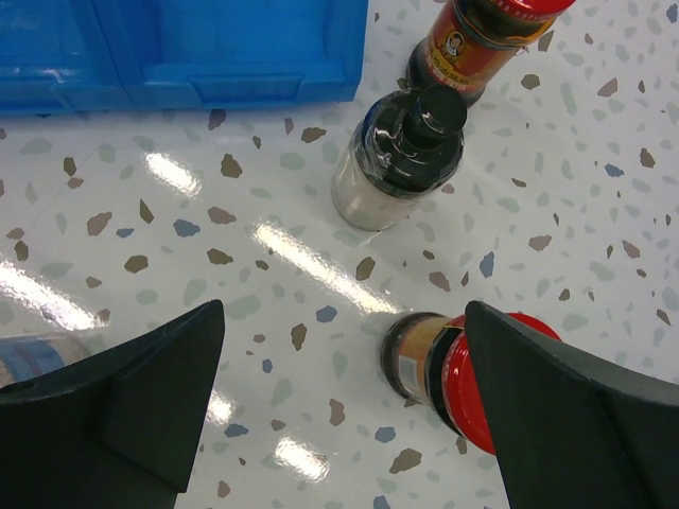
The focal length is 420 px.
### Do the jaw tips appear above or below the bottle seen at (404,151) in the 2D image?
below

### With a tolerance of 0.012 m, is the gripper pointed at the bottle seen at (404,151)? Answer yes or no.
no

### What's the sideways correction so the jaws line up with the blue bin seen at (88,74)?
left 16 cm

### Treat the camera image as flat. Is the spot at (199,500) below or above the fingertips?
below

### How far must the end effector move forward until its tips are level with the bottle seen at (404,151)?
10 cm

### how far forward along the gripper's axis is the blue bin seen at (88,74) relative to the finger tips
17 cm

